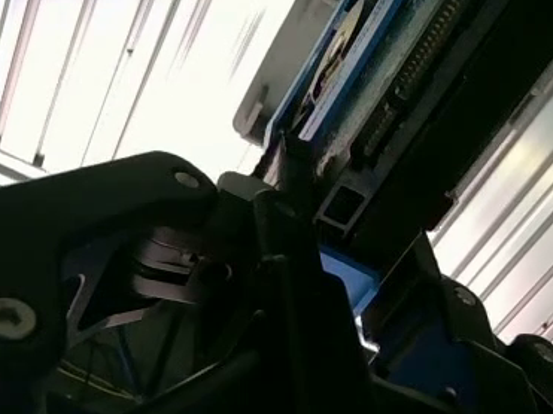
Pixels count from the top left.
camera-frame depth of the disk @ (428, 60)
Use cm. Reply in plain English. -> Estimated at 10.9 cm.
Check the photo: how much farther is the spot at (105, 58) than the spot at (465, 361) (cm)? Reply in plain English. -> Just about 40.4 cm.
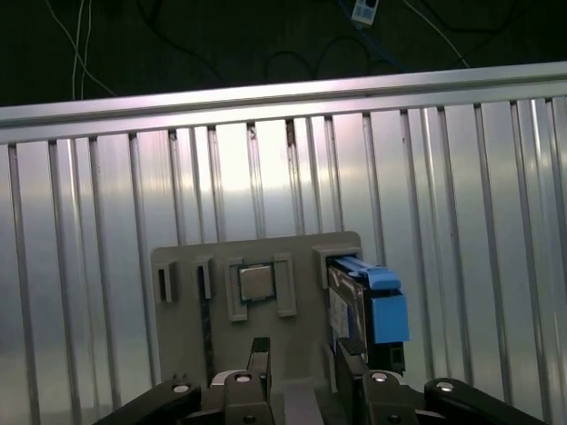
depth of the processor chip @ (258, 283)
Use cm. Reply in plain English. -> Estimated at 34.7 cm.
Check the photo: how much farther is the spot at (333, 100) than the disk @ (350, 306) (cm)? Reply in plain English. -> Just about 13.4 cm.
